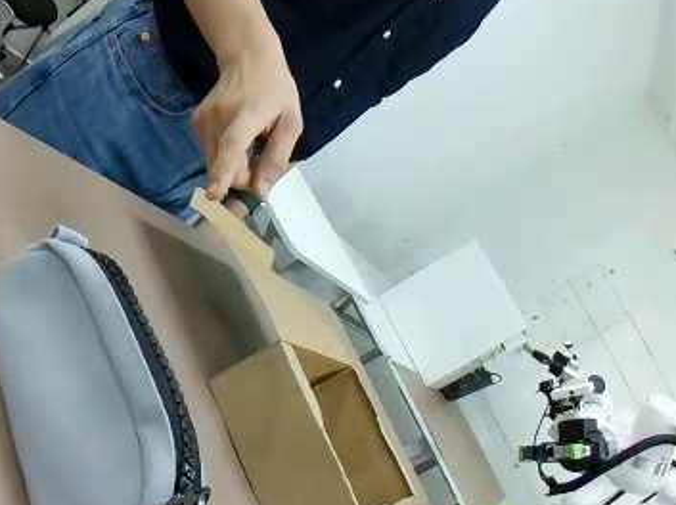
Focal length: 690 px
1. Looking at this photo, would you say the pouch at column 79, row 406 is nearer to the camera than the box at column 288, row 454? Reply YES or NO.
YES
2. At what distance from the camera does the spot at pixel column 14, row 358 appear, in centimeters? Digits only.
36.4
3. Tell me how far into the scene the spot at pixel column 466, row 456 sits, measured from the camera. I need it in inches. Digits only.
102.9
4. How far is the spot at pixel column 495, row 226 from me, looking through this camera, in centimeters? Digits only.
377.8
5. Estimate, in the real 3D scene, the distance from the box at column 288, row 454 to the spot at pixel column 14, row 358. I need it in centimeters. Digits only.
30.5
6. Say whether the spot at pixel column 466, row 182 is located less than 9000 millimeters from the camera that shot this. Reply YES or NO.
YES
